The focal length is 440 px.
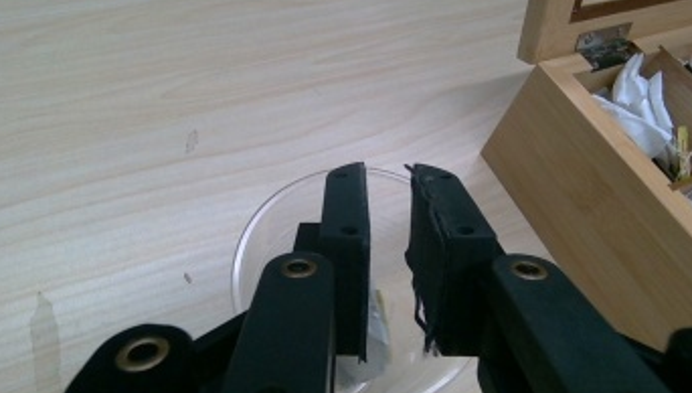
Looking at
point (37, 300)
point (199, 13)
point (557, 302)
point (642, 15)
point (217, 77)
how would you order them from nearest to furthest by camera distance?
point (557, 302), point (37, 300), point (642, 15), point (217, 77), point (199, 13)

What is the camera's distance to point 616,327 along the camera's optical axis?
0.21 meters

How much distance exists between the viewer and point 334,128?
27.0cm

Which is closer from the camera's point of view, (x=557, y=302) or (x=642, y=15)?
(x=557, y=302)

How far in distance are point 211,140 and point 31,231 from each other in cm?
9.8

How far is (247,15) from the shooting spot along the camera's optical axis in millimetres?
316

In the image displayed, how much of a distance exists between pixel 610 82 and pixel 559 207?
72mm

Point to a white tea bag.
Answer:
(375, 337)

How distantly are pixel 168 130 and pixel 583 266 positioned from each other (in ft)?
0.78

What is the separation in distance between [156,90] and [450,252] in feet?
0.81

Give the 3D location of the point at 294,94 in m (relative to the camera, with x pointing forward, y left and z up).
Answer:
(0.281, 0.033, 0.066)

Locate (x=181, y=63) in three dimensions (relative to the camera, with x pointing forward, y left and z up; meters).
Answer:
(0.284, 0.107, 0.086)

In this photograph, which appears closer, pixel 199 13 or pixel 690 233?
pixel 690 233

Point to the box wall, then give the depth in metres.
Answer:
(571, 189), 0.215 metres

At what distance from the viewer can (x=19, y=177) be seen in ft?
0.75

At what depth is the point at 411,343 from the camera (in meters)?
0.20

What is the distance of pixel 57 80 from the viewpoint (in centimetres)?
26.4

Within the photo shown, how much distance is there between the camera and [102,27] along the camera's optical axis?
0.960 ft

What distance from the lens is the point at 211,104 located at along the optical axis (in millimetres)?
268
